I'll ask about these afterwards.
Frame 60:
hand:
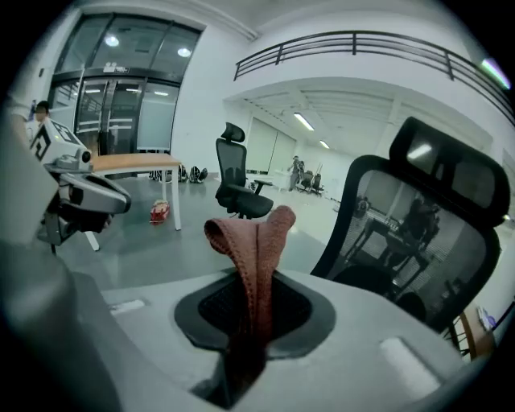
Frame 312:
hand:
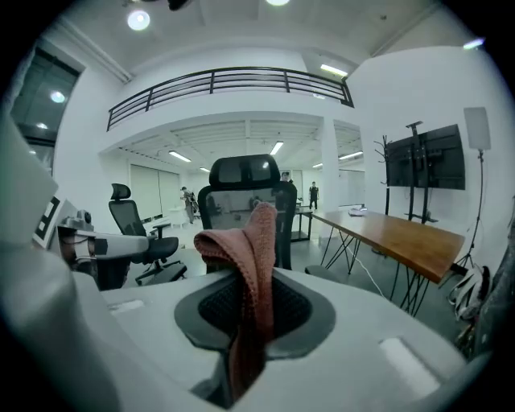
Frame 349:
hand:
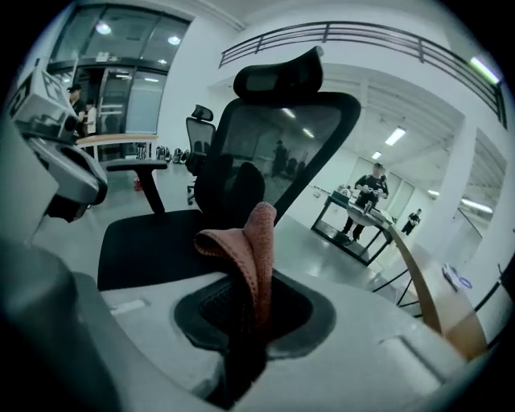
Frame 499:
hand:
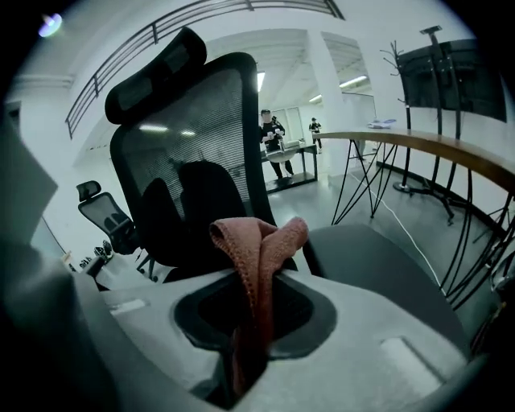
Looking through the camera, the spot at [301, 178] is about 1.9 m away.
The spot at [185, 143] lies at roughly 0.2 m from the camera.
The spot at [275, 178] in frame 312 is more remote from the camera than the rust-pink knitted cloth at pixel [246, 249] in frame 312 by 0.5 m.
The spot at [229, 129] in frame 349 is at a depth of 0.4 m.
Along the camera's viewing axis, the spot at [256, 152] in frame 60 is 4.4 m out.
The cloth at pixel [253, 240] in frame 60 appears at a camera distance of 0.1 m.
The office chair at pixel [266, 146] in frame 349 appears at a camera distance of 0.3 m.
